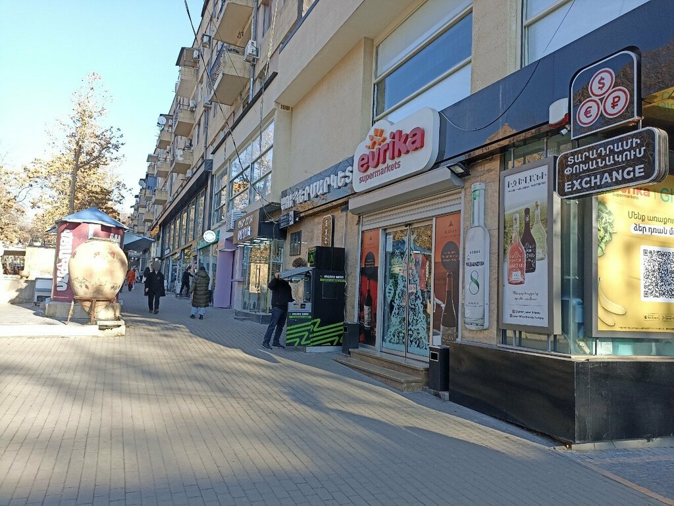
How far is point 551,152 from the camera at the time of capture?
6215 millimetres

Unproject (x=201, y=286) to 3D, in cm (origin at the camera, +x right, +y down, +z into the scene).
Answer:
(-425, 105, 1573)

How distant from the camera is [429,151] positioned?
8.33m

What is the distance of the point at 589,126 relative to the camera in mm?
5266

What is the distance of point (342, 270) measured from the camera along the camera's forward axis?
11.4 m

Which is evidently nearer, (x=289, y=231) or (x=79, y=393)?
(x=79, y=393)

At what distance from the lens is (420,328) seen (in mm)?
8953

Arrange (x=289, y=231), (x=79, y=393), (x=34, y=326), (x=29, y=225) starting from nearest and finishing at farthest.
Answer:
(x=79, y=393) → (x=34, y=326) → (x=289, y=231) → (x=29, y=225)

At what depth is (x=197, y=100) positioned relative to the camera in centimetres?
3425

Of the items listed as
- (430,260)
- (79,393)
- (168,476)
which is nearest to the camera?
(168,476)

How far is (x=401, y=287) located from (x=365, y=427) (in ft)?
14.5

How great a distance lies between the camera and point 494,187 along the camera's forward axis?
721 cm

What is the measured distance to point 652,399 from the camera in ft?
18.2

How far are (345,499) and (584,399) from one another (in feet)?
9.54

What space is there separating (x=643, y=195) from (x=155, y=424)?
612 centimetres

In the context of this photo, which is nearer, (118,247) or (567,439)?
(567,439)

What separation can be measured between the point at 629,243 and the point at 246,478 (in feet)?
16.2

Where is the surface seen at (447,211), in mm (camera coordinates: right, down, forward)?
(1855, -693, 8383)

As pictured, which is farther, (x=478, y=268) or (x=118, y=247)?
(x=118, y=247)

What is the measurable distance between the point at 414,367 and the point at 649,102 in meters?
4.82

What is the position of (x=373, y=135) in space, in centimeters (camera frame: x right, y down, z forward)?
(75, -240, 1028)

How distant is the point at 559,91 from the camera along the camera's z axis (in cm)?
587

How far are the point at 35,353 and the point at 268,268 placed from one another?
8.80 m
